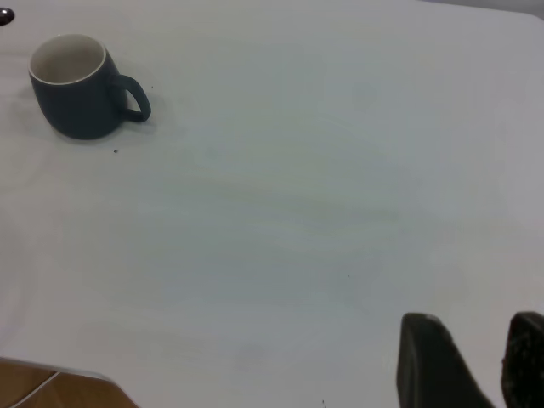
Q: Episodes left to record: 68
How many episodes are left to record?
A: 68 episodes
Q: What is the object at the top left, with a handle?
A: It is a dark mug with a light interior.
Q: Out of the surface at column 224, row 108 and the surface at column 176, row 389, which is closer in?
A: the surface at column 176, row 389
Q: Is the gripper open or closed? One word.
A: Open
Q: How distant is the surface at column 523, row 131 from the surface at column 155, row 297? Spell it out.
A: seventeen inches
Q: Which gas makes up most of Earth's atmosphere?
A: Nitrogen
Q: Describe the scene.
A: A mostly bare, pale tabletop fills the view, with a mug near one corner. Dark gripper fingers reach in from the bottom right, and a brown surface shows at the bottom left.
Q: What's the distance from my viewpoint to the grey cup at column 77, row 84? Spell it out.
A: twenty inches
Q: Distance between the grey cup at column 77, row 84 and the surface at column 229, row 177 please
Spell it out.
A: seven inches
